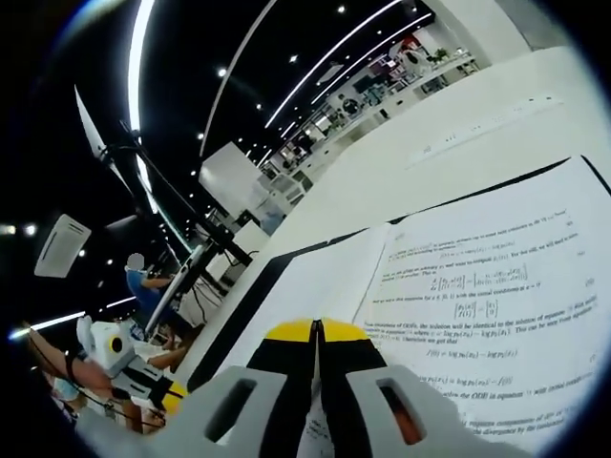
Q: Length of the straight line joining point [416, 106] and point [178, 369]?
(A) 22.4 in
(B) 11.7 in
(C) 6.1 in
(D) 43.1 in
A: (D) 43.1 in
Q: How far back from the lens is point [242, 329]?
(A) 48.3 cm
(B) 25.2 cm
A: (B) 25.2 cm
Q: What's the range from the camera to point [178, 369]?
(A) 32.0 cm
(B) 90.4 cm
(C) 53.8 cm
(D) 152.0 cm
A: (A) 32.0 cm
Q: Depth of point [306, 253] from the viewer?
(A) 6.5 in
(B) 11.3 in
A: (B) 11.3 in
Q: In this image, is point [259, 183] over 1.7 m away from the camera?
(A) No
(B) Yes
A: (B) Yes
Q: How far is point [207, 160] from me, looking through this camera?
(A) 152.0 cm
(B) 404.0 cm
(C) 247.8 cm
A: (B) 404.0 cm
